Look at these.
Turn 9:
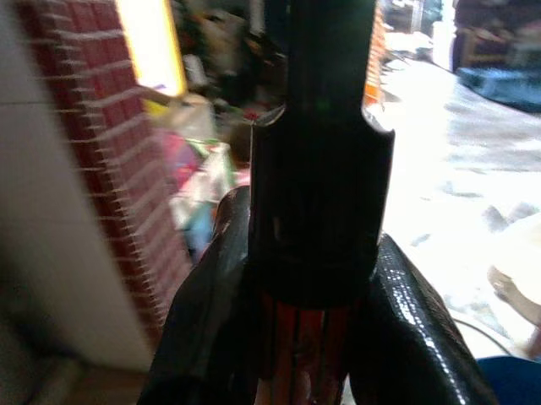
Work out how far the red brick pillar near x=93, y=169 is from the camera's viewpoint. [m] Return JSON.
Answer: {"result_m": 0.548}
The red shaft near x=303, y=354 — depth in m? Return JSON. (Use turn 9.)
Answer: {"result_m": 0.067}
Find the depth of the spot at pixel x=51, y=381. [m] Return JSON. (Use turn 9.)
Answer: {"result_m": 0.829}
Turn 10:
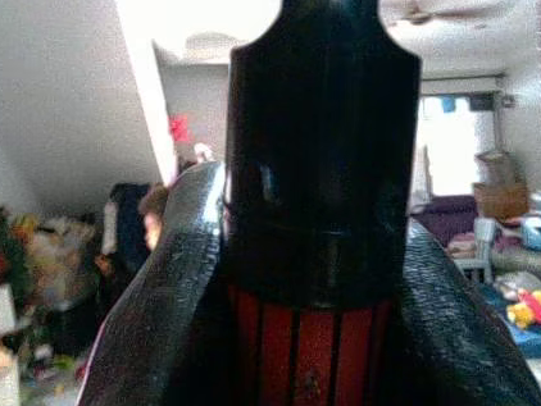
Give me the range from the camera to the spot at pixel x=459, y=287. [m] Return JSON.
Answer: {"result_m": 0.063}
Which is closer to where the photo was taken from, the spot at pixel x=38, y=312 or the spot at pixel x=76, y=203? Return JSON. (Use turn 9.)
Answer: {"result": "spot at pixel x=76, y=203"}
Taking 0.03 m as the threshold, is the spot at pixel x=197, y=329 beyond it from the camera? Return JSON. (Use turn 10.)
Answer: {"result": true}
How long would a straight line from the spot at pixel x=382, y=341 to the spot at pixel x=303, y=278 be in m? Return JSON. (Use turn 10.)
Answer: {"result_m": 0.013}
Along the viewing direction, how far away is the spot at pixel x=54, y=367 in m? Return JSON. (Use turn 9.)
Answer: {"result_m": 0.858}
